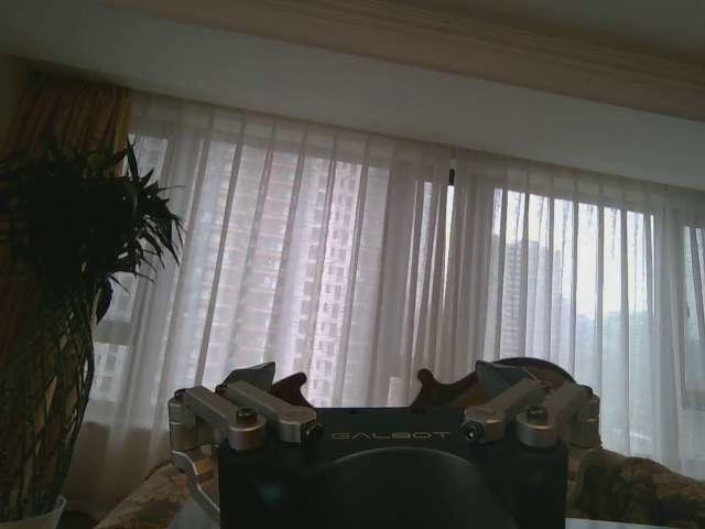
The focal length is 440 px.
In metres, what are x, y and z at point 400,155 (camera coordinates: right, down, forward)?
(0.296, -0.722, 2.763)

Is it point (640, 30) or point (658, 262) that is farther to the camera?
point (658, 262)

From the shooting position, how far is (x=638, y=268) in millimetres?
2874

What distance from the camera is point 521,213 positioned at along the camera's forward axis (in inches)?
111.79

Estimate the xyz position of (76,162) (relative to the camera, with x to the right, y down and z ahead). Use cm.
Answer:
(-106.9, -41.3, 166.5)

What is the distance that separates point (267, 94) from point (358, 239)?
37.66 inches

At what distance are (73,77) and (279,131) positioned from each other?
1.15 m

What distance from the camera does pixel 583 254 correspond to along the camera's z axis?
284.2cm

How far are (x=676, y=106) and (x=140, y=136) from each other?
2827mm

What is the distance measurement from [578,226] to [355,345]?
1.69 m

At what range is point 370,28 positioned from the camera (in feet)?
6.11

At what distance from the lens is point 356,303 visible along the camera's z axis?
8.421 ft

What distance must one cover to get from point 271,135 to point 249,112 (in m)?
0.19

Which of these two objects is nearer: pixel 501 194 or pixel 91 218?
pixel 91 218

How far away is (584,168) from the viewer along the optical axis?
270.7 centimetres

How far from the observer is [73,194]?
1.60 m

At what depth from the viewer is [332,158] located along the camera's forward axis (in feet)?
8.84

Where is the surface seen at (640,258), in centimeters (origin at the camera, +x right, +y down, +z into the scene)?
(192.2, -7.4, 289.0)

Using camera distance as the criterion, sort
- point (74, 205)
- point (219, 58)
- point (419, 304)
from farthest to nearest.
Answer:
point (419, 304) > point (219, 58) > point (74, 205)

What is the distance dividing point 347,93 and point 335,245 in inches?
33.77

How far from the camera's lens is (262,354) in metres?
2.43

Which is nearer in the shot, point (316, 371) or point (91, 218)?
point (91, 218)

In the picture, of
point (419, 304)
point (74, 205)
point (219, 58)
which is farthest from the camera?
point (419, 304)
